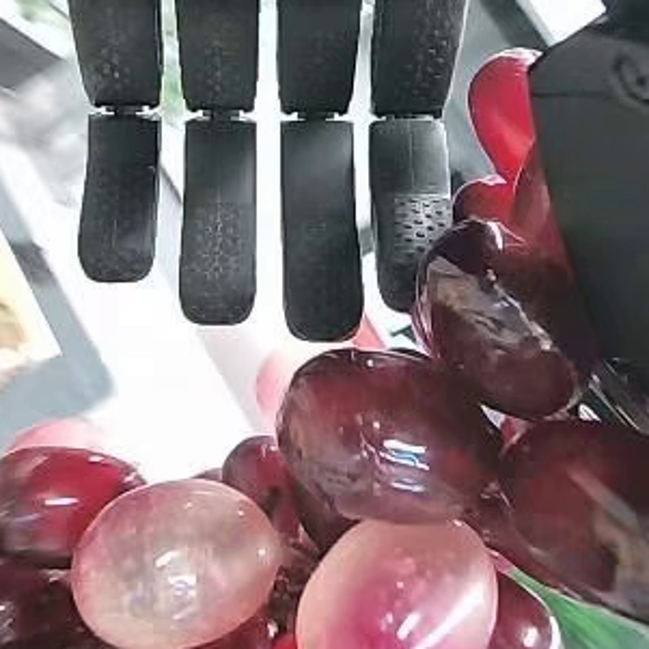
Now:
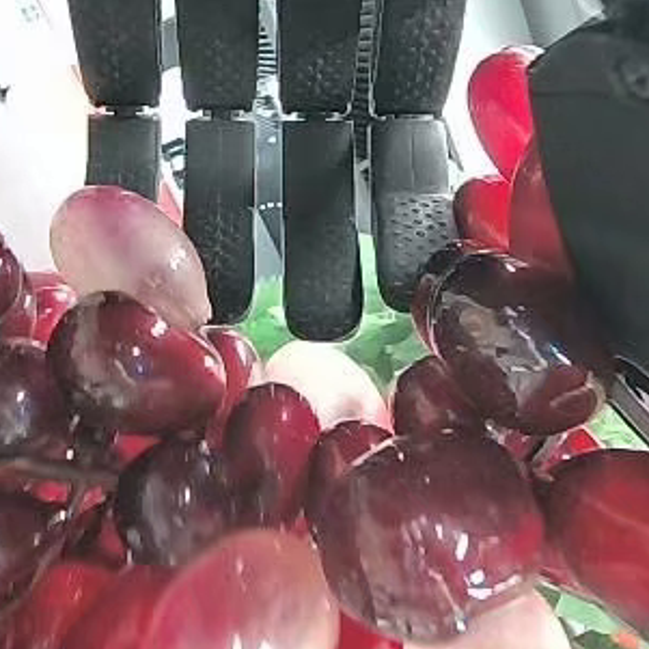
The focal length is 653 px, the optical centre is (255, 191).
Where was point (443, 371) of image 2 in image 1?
on the gripper
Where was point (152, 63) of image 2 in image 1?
on the gripper
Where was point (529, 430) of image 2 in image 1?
on the gripper
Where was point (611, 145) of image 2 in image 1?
on the gripper
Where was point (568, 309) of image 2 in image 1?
on the gripper
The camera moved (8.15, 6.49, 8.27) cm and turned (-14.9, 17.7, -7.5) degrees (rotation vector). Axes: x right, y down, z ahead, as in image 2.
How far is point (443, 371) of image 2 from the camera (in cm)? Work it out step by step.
Same point in image 1: it moves with the camera, so can't triangulate
Depth by eye ≈ 8.0 cm
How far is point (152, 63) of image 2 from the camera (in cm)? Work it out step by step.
Same point in image 1: it moves with the camera, so can't triangulate
Depth by eye ≈ 13.3 cm
